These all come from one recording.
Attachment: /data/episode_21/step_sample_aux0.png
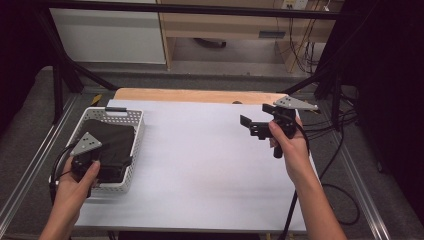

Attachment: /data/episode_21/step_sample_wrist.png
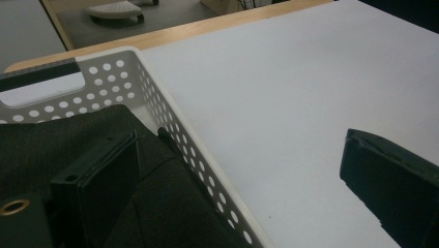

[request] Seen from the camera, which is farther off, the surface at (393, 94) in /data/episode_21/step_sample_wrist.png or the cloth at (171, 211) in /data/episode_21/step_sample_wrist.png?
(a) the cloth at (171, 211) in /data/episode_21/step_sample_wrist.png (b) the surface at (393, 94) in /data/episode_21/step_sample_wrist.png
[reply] b
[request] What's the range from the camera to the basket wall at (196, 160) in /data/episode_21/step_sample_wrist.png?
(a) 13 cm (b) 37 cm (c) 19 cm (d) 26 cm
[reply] c
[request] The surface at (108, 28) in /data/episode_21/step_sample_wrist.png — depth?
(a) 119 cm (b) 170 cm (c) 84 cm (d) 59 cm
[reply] b
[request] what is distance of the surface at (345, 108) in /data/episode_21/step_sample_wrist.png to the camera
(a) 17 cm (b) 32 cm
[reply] b
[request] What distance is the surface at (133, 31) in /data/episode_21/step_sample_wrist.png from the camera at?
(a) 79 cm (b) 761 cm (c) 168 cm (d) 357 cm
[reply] c
